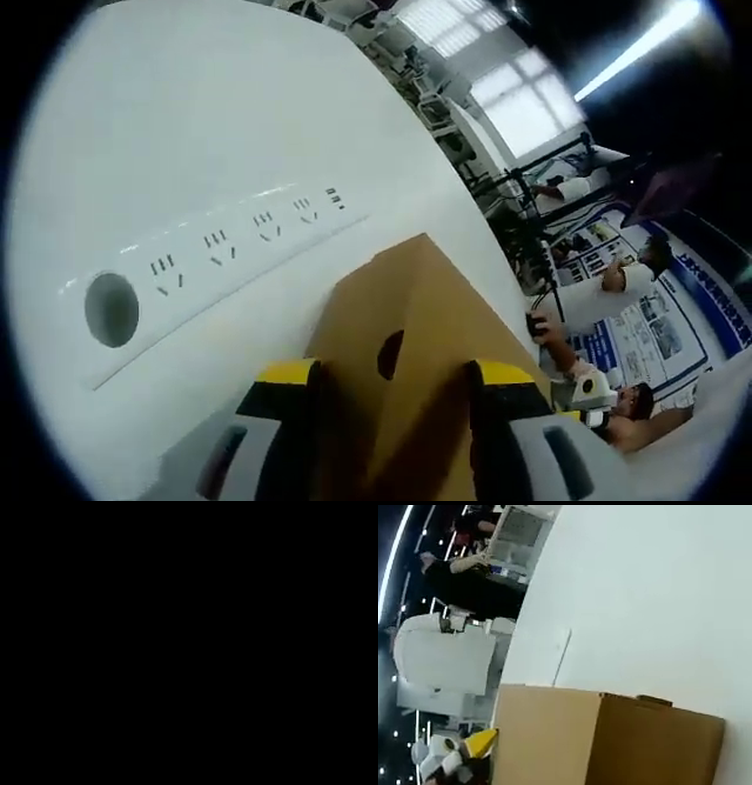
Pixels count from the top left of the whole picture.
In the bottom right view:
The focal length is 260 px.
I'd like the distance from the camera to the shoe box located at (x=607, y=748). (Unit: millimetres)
93 mm

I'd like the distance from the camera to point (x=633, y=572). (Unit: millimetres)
287 mm

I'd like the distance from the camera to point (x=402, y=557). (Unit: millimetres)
4189 mm

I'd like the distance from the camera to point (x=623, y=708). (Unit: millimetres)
97 mm

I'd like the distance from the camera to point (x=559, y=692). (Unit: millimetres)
136 mm

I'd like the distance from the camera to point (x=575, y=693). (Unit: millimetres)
116 mm

